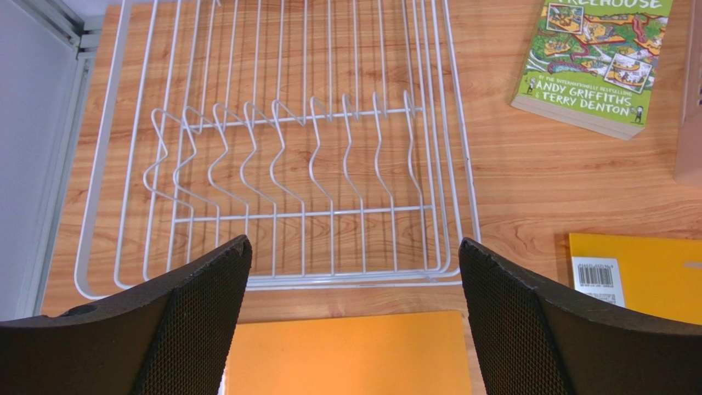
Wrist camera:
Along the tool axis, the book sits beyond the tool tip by eleven inches.
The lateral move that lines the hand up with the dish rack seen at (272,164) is four inches to the left.
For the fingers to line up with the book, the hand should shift ten inches to the right.
